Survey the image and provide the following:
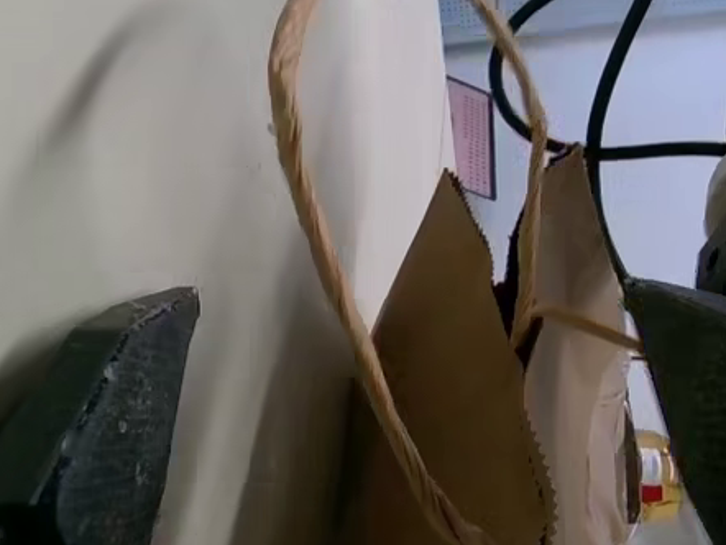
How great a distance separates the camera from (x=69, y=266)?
0.08 m

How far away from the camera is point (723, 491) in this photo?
0.08m

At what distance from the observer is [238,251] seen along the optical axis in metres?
0.13

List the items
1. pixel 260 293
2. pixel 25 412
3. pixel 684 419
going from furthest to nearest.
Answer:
1. pixel 260 293
2. pixel 684 419
3. pixel 25 412

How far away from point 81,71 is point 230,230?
0.05m

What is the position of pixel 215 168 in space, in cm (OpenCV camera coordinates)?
(-2.8, -2.0, 12.0)

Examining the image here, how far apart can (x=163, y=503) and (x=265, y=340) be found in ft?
0.16

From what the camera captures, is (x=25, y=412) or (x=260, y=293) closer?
(x=25, y=412)

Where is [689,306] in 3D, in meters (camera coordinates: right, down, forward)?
(0.044, 0.004, 0.088)

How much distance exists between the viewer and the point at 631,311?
0.11m

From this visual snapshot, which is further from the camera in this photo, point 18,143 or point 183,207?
point 183,207

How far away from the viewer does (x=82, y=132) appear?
86mm

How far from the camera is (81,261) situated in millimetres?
86

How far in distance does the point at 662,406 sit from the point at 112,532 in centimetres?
7.7

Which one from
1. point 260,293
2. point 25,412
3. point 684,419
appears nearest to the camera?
point 25,412

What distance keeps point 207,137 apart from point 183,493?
62mm

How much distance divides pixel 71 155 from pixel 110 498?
0.04m

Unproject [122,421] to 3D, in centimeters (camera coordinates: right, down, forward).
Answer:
(-2.7, 1.7, 7.2)

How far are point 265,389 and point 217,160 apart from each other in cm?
5.2

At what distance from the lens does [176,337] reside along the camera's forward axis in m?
0.09

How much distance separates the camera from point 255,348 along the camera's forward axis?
0.14 meters

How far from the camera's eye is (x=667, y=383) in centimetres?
9.5

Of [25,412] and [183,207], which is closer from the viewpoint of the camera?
[25,412]
